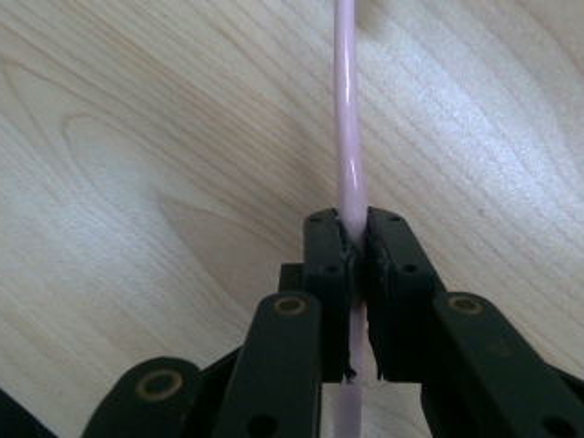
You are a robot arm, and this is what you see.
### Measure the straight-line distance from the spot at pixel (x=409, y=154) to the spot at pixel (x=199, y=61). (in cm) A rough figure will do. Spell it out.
seven centimetres

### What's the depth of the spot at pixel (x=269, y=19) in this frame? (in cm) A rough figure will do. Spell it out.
thirteen centimetres

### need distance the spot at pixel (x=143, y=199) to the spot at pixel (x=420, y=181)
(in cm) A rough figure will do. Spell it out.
nine centimetres

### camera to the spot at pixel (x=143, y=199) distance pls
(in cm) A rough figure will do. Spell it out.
fourteen centimetres

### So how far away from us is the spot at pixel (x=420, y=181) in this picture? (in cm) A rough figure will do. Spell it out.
thirteen centimetres

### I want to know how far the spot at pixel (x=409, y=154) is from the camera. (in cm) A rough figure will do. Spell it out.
thirteen centimetres

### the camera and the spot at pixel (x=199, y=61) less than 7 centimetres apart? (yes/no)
no

